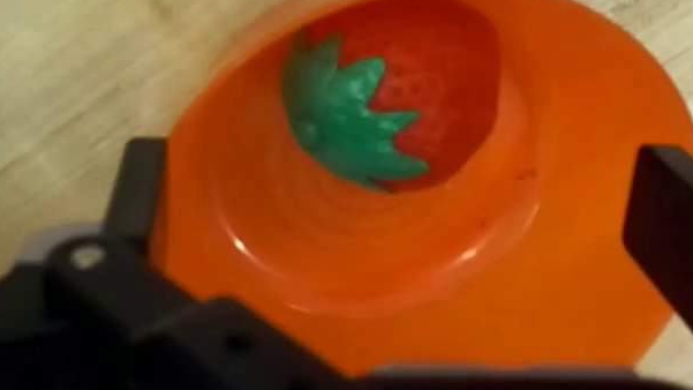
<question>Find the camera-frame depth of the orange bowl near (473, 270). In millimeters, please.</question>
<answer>220 mm</answer>
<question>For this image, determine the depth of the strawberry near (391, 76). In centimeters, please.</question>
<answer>20.3 cm</answer>
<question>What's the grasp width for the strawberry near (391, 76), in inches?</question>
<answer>2.0 in</answer>
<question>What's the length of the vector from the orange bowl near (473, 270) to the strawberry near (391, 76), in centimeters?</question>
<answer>5.8 cm</answer>
